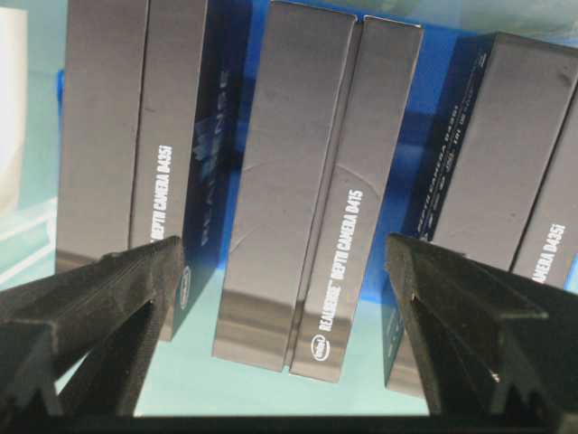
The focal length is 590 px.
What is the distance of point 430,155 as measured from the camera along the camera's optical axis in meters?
0.280

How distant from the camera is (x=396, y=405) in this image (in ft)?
1.233

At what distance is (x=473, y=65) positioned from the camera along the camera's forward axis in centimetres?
22.4

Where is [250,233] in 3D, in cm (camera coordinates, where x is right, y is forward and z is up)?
(-1.4, 23.2, -0.4)

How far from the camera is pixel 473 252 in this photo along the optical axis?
22.0 centimetres

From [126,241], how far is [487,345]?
171 millimetres

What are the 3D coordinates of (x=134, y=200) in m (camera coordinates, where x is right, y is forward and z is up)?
(-0.061, 0.234, 0.010)

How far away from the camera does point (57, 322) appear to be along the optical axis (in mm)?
96

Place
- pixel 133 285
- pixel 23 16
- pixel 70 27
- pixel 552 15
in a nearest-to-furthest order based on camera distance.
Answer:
pixel 133 285
pixel 552 15
pixel 70 27
pixel 23 16

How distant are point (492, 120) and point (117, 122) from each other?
0.138 meters

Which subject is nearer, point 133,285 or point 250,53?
point 133,285

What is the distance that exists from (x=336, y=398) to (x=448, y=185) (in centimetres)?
21.0

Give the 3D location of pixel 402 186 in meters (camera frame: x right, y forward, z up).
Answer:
(0.062, 0.313, 0.020)

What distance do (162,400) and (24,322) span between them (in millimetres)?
322

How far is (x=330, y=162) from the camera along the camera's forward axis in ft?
0.720

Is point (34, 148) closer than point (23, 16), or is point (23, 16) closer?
point (23, 16)

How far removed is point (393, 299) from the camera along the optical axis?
0.927 ft

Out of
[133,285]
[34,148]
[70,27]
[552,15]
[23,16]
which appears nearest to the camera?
[133,285]

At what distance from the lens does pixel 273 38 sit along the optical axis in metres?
0.209

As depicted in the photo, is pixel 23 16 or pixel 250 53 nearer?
pixel 23 16

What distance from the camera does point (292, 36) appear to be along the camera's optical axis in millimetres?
208

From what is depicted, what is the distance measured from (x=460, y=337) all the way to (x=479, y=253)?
111mm

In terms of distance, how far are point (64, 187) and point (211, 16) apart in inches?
3.50
